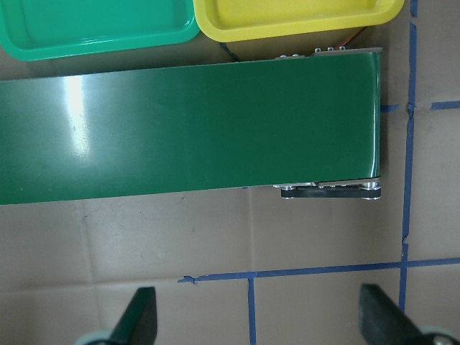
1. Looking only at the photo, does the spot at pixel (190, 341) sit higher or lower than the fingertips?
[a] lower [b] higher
[a]
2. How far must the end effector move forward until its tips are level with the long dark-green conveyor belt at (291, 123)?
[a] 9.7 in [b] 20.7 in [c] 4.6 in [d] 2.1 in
[a]
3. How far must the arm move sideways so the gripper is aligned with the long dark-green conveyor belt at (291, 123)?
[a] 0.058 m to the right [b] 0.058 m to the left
[a]
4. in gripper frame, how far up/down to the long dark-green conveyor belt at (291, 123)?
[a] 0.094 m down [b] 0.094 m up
[b]
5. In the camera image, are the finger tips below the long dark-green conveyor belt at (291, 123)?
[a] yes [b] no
[a]
